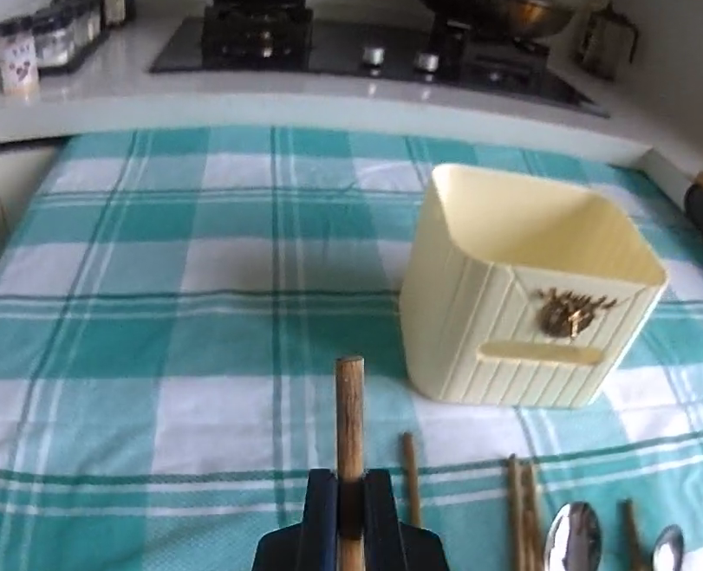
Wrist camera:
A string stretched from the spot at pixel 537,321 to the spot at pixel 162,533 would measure 26 centimeters.
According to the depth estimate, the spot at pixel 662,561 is 27 centimeters from the camera.
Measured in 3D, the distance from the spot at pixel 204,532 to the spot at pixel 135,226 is 33 centimeters.
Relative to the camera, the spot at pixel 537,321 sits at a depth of 33 centimeters.
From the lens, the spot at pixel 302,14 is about 85 centimeters away.
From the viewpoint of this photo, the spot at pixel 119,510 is 28 centimeters away.
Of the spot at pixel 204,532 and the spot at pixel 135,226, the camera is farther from the spot at pixel 135,226.
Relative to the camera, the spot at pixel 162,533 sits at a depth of 27 centimeters.
